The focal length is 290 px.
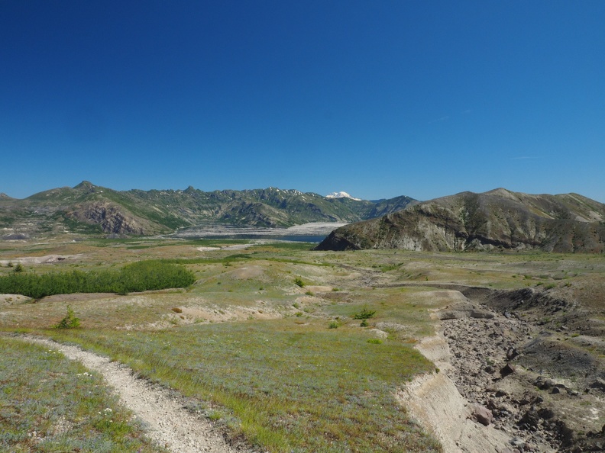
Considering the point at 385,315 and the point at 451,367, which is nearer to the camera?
the point at 451,367

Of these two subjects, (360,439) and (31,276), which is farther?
(31,276)

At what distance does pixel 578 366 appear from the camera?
85.1 ft

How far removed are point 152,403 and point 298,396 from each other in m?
8.09

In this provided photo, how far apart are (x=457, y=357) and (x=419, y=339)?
4.25 m

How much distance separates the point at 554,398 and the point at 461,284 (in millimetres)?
52243

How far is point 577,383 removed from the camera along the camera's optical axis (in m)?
24.0

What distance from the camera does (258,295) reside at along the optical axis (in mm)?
60375

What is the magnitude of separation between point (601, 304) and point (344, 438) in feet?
151

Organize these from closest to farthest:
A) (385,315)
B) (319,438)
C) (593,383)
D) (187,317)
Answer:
1. (319,438)
2. (593,383)
3. (187,317)
4. (385,315)

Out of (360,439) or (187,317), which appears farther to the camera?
(187,317)

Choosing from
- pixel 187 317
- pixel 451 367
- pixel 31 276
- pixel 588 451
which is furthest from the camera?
pixel 31 276

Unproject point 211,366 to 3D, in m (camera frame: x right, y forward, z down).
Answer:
(-6.49, 20.98, 9.97)

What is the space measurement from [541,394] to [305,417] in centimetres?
2123

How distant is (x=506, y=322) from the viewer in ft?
147

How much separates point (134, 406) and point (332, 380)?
42.2 ft

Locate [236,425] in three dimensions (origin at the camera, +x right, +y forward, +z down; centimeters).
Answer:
(-291, 1301, 878)

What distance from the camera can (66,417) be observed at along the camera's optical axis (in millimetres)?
11203

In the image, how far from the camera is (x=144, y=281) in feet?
217

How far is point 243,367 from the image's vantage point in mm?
21844

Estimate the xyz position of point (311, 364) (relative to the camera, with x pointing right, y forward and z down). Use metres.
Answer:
(0.74, 24.81, 11.60)

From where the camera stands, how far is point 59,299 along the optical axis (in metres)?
48.4

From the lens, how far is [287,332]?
36.9 metres
